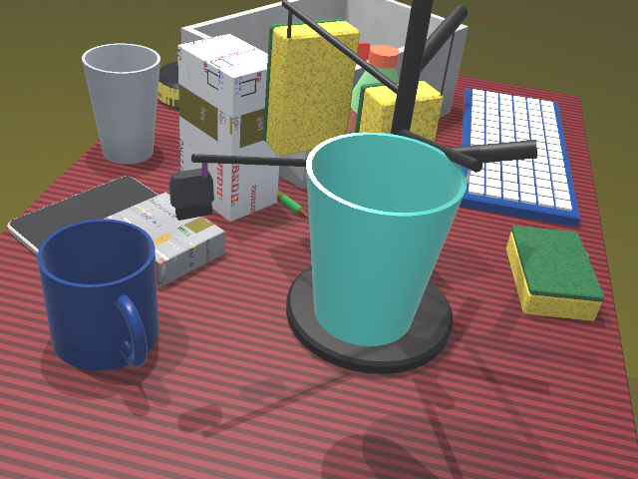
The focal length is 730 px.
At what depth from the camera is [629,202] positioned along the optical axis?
2.316m

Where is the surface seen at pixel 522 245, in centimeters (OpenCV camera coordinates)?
(19.5, 0.6, 69.8)

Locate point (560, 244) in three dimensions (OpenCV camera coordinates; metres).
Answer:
(0.234, 0.005, 0.705)

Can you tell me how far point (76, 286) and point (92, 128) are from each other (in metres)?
2.000

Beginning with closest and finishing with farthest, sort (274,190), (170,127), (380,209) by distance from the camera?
(380,209)
(274,190)
(170,127)

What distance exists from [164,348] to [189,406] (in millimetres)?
65

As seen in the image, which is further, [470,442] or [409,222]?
[470,442]

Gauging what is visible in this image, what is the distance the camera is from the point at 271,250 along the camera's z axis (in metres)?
0.705

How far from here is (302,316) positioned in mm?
612

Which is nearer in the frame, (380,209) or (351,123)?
(380,209)

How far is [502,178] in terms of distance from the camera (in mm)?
830

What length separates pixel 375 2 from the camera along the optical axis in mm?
994

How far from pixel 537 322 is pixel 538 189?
21.2cm

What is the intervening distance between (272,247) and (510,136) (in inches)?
14.89

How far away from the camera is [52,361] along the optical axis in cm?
56.5

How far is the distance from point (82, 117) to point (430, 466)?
218.9 cm

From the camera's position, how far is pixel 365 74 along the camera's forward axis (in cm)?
74.4

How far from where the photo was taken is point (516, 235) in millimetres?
712

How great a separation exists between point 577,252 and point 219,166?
0.355m

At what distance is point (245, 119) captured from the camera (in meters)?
0.682

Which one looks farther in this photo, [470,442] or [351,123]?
[351,123]

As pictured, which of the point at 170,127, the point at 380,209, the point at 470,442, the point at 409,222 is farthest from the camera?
the point at 170,127

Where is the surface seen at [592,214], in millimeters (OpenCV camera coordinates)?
(305, -28, 814)
